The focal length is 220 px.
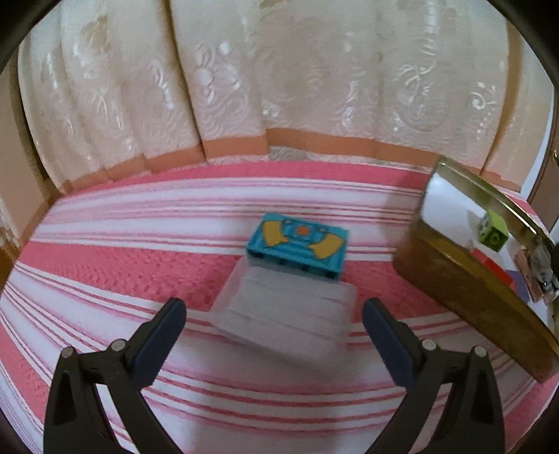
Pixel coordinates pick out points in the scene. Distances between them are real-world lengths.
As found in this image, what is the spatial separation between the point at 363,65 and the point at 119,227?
1.129ft

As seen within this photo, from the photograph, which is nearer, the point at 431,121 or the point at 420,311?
the point at 420,311

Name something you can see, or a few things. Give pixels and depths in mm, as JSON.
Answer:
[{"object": "turquoise block", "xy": [299, 243], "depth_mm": 139}, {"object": "cream patterned curtain", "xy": [245, 70], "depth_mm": 188}]

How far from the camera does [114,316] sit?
131 millimetres

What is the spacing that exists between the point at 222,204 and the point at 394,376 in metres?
0.210

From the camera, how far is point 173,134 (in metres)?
0.244

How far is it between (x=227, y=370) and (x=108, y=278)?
0.470ft

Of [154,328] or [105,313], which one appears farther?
[105,313]

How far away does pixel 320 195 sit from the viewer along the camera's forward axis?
227 millimetres

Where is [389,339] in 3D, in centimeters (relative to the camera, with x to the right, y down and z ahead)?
(4.9, 4.3, 7.4)

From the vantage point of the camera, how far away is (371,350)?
114mm

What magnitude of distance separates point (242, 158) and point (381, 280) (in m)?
0.232

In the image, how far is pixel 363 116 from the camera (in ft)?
0.751

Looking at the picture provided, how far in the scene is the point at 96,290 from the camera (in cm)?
14.7

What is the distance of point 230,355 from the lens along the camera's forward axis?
118 mm

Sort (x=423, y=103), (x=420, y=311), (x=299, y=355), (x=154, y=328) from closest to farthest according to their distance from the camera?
(x=154, y=328) < (x=299, y=355) < (x=420, y=311) < (x=423, y=103)

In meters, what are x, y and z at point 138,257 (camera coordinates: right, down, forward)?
(-0.128, 0.018, 0.174)

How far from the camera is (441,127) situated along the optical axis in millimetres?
216
